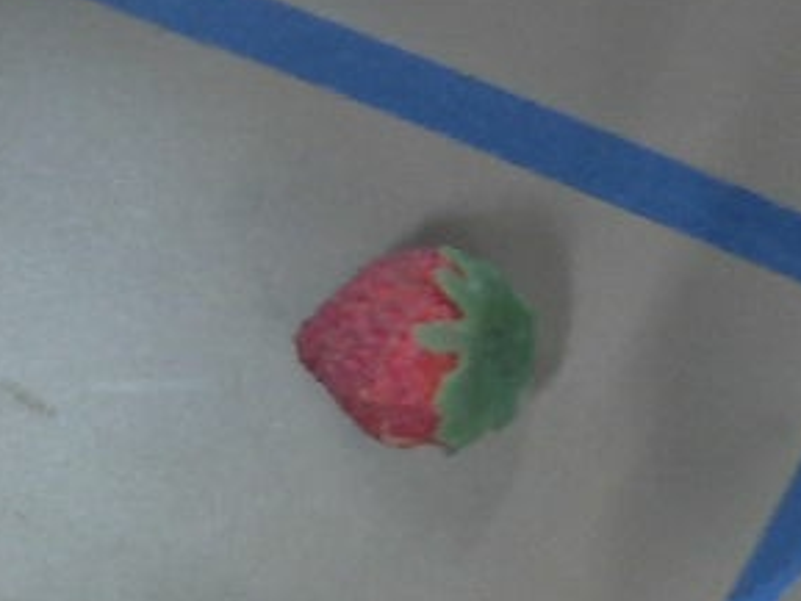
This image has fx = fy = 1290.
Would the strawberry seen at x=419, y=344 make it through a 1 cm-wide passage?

No.

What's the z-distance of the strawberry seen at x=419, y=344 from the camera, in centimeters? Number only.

17.9

